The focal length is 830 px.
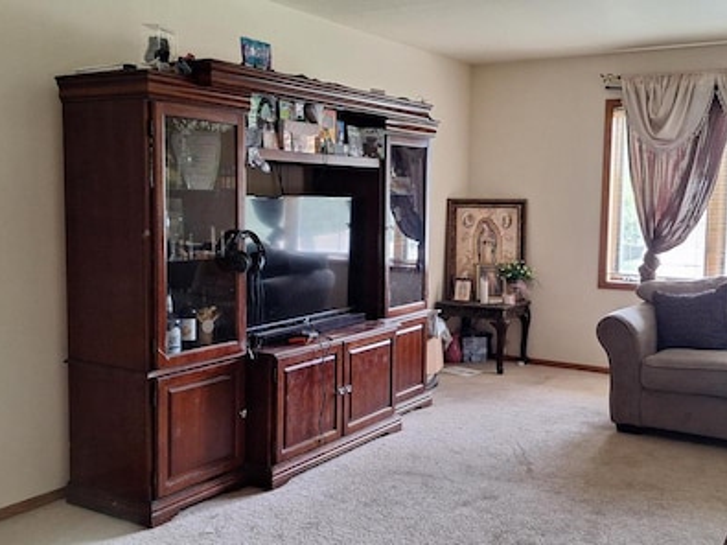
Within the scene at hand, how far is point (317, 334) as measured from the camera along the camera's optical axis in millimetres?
4233

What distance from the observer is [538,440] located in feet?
14.8

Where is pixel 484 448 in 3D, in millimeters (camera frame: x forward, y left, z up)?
(4394, -646, -933)

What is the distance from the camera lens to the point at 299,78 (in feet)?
13.2

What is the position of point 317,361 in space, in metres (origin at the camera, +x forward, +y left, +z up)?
(4.09, 0.22, -0.44)

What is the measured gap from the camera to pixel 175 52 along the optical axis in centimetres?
408

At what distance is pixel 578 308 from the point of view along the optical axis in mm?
6367

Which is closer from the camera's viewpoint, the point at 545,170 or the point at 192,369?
the point at 192,369

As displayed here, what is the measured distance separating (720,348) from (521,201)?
225cm

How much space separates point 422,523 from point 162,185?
1.73m

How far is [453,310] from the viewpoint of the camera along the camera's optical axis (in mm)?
6320

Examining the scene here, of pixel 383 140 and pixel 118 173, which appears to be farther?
pixel 383 140

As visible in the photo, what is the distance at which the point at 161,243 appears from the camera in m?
3.37

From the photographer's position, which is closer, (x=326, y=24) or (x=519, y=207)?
(x=326, y=24)

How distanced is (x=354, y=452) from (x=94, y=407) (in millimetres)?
1381

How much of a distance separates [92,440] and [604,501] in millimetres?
2234

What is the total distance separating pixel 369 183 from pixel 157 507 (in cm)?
218

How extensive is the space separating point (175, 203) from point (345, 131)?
53.8 inches

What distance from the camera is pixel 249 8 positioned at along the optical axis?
4.52 metres

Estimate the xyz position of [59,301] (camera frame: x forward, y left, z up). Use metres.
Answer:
(3.64, 1.30, -0.12)

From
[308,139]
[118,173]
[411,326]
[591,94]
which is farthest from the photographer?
[591,94]

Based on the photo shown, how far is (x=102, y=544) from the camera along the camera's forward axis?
325cm

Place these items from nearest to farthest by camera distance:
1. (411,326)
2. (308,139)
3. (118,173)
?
(118,173), (308,139), (411,326)
